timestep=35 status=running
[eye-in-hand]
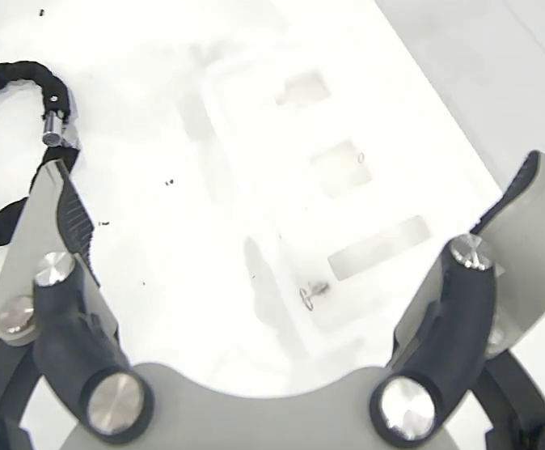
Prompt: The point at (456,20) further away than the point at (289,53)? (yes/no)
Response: Yes

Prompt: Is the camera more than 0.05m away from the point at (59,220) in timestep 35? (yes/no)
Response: Yes

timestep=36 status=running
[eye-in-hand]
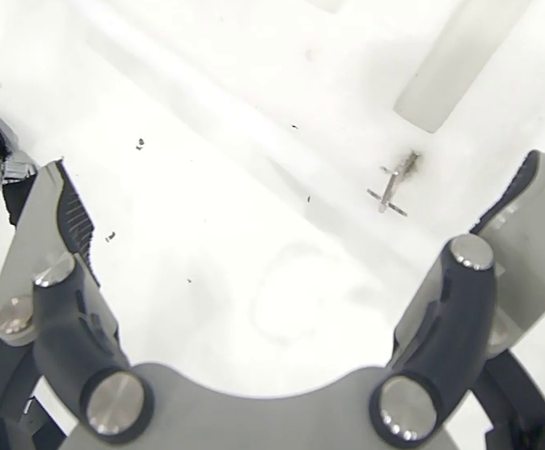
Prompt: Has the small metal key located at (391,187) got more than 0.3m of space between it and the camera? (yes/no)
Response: No

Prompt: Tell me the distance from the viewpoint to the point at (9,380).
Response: The point at (9,380) is at a depth of 0.085m.

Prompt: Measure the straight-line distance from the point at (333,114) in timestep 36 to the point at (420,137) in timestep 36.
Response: A straight line from the point at (333,114) in timestep 36 to the point at (420,137) in timestep 36 would be 0.044m long.

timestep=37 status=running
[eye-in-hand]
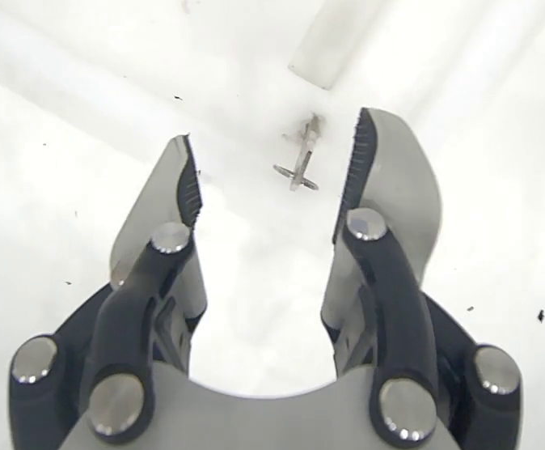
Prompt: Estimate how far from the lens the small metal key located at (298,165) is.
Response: The camera depth at the small metal key located at (298,165) is 0.168m.

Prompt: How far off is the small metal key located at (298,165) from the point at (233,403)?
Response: A straight line from the point at (233,403) to the small metal key located at (298,165) would be 0.115m long.

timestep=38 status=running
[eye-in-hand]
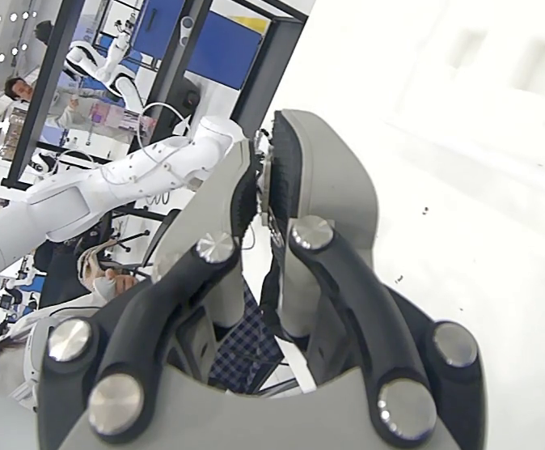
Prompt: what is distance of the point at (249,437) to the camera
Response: The estimated depth of the point at (249,437) from the camera is 0.064m.

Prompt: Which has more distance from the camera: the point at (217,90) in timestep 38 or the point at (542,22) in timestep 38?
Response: As for the point at (542,22) in timestep 38 and the point at (217,90) in timestep 38, the farther away is the point at (217,90) in timestep 38.

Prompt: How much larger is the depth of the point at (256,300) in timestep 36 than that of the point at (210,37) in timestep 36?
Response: The difference in camera distance, the point at (256,300) in timestep 36 minus the point at (210,37) in timestep 36, is 0.072m.

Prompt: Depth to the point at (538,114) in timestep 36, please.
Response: Measured from the camera, the point at (538,114) in timestep 36 is 0.153m away.

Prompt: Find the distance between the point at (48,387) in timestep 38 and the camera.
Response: The point at (48,387) in timestep 38 sits 0.071m from the camera.

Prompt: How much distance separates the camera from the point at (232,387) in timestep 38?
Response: The z-distance from the camera to the point at (232,387) in timestep 38 is 0.933m.

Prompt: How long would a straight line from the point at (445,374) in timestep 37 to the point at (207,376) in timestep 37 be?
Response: A string stretched from the point at (445,374) in timestep 37 to the point at (207,376) in timestep 37 would measure 0.222m.

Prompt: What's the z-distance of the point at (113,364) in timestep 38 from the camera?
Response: From where the picture was taken, the point at (113,364) in timestep 38 is about 0.069m away.

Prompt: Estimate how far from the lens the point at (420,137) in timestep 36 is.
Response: Relative to the camera, the point at (420,137) in timestep 36 sits at a depth of 0.176m.

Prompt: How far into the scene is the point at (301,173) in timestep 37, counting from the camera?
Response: The photo places the point at (301,173) in timestep 37 at a depth of 0.168m.

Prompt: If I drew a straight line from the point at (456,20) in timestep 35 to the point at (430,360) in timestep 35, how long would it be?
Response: The direct distance between the point at (456,20) in timestep 35 and the point at (430,360) in timestep 35 works out to 1.309m.

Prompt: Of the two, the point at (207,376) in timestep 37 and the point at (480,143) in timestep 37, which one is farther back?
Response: Between the point at (207,376) in timestep 37 and the point at (480,143) in timestep 37, the more distant from the lens is the point at (207,376) in timestep 37.

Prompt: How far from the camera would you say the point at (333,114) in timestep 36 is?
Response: Seen from the camera, the point at (333,114) in timestep 36 lies at a depth of 0.189m.

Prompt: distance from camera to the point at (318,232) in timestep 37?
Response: The distance from the camera to the point at (318,232) in timestep 37 is 0.224m.

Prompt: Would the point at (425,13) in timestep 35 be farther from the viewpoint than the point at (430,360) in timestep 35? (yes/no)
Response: Yes

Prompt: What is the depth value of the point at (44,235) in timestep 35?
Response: The point at (44,235) in timestep 35 appears at a camera distance of 0.097m.

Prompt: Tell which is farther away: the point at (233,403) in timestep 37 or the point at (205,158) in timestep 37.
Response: Between the point at (233,403) in timestep 37 and the point at (205,158) in timestep 37, the one lying at greater depth is the point at (205,158) in timestep 37.

